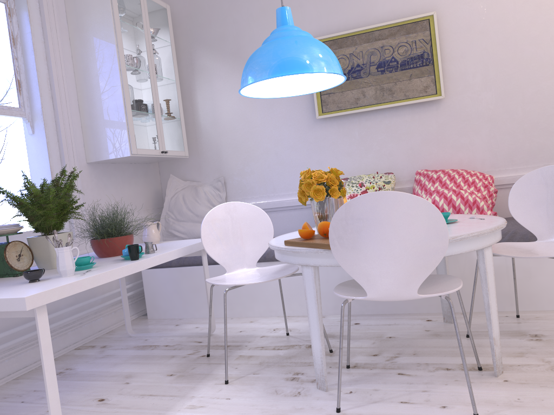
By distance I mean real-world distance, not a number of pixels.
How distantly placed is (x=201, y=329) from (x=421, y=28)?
2.67 meters

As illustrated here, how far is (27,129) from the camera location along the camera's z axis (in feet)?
10.7

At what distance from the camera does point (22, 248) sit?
7.83 feet

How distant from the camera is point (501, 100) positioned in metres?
3.45

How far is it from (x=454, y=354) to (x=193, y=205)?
2.50 m

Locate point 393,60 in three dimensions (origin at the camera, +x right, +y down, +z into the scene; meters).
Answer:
(0.87, -1.11, 3.60)

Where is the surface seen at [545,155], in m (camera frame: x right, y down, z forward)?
(1.89, -0.37, 3.38)

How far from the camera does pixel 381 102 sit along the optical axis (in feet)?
12.0

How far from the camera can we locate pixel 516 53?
133 inches

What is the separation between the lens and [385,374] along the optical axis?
2.17 metres

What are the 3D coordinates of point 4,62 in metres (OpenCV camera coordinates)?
(-1.76, -0.94, 3.10)

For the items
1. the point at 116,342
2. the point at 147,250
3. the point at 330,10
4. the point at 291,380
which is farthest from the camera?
the point at 330,10

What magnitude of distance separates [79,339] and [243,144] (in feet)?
6.50

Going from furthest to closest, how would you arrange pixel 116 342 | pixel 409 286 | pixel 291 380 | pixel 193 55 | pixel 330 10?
pixel 193 55
pixel 330 10
pixel 116 342
pixel 291 380
pixel 409 286

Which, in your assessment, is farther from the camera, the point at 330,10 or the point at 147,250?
the point at 330,10

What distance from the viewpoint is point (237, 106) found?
4107 mm

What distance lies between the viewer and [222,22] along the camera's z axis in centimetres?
409

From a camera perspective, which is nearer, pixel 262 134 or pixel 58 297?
pixel 58 297

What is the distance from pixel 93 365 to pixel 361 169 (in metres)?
2.36

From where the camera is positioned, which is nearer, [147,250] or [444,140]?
[147,250]

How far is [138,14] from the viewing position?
143 inches

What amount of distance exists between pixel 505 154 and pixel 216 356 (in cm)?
246

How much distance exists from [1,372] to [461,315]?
267 centimetres
